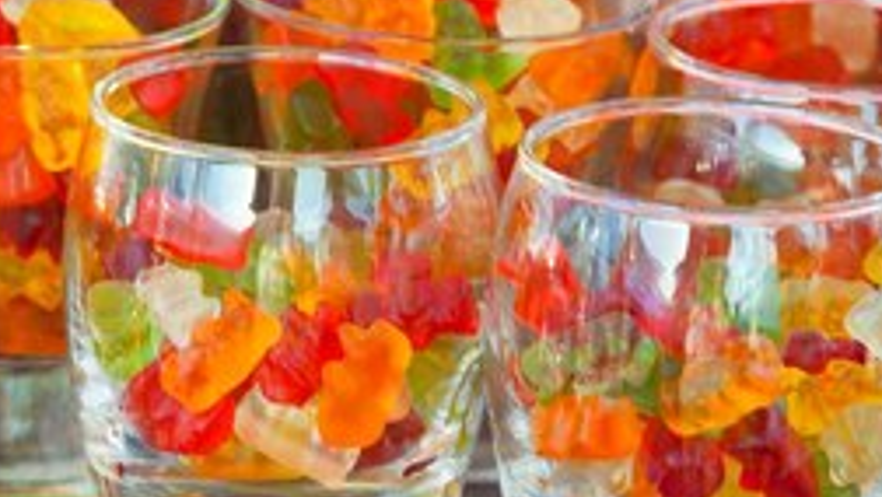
Prompt: Camera distance of the gummy bear near (365, 386)?
A) 254.0 centimeters
B) 76.8 centimeters
C) 139.7 centimeters
D) 461.8 centimeters
Response: B)

Prompt: Camera distance of the surface at (61, 89)?
A) 44.5 centimeters
B) 147.5 centimeters
C) 81.1 centimeters
Response: C)

Prompt: Camera distance of the surface at (124, 155)?
A) 77.4 centimeters
B) 150.2 centimeters
C) 39.9 centimeters
Response: A)

Prompt: Camera distance of the surface at (197, 169)?
A) 44.0 centimeters
B) 76.8 centimeters
C) 134.1 centimeters
Response: B)

Prompt: Camera distance of the surface at (15, 141)?
A) 81.2 centimeters
B) 16.8 centimeters
C) 36.9 centimeters
D) 178.5 centimeters
Response: A)

Prompt: I'm wondering how far the surface at (197, 169) is from the gummy bear near (365, 386).
A) 3.7 centimeters
B) 2.2 centimeters
Response: A)

